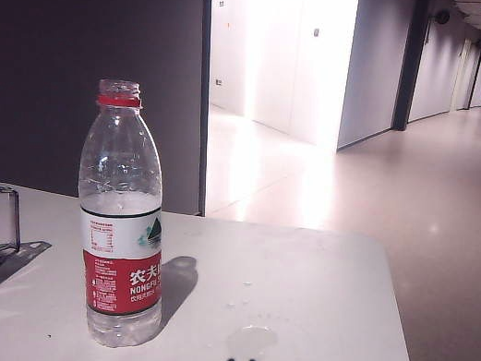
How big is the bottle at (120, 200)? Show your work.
Real size ≈ 23.0 cm
Endpoints: (120, 80), (120, 346)
Size in the image = 346 - 80 = 266 px
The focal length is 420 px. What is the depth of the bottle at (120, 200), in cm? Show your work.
Distance = focal length · real size / size in the image = 420 · 23.0 / 266 = 36.3 cm
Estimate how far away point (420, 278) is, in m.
2.33
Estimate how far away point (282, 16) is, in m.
4.72
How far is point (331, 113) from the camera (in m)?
4.78
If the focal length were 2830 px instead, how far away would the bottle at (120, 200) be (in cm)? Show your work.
Distance = focal length · real size / size in the image = 2830 · 23.0 / 266 = 244.7 cm
